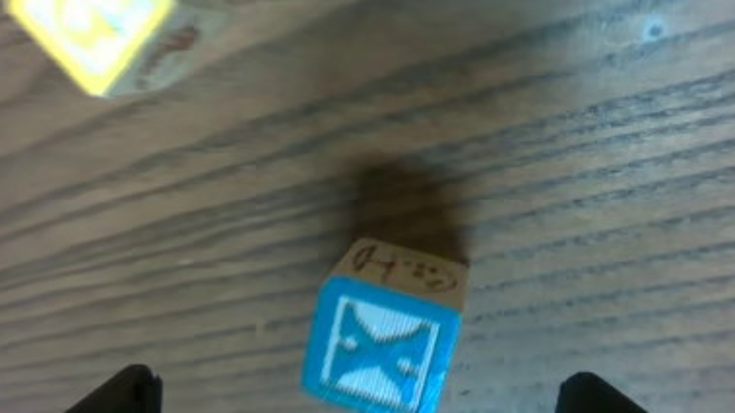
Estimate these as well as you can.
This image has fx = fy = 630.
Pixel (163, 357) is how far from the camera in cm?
18.8
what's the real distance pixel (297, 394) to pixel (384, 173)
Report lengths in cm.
6.9
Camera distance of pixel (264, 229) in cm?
17.2
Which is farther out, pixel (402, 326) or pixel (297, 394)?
pixel (297, 394)
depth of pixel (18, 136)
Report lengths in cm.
18.2
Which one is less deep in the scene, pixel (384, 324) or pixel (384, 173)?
pixel (384, 324)
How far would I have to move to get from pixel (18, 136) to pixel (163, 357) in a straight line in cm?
7.7
